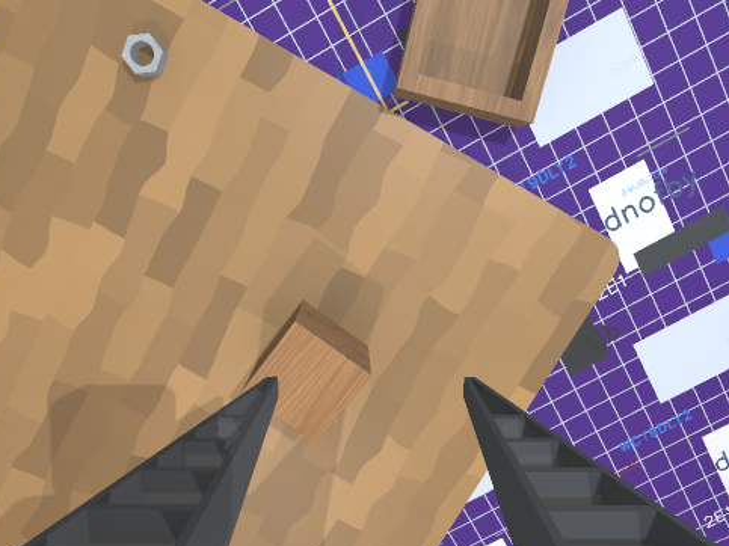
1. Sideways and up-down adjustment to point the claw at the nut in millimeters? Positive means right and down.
[-107, -113]
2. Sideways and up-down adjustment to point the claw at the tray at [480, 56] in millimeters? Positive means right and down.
[51, -112]
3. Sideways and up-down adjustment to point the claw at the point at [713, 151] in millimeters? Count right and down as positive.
[170, -69]
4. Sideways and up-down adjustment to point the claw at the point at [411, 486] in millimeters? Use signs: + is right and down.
[22, 110]
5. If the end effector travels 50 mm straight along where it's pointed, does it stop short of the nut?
Yep.
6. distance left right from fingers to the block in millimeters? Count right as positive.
-26
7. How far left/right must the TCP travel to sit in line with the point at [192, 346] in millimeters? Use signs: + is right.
-92
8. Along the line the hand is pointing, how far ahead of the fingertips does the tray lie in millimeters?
124
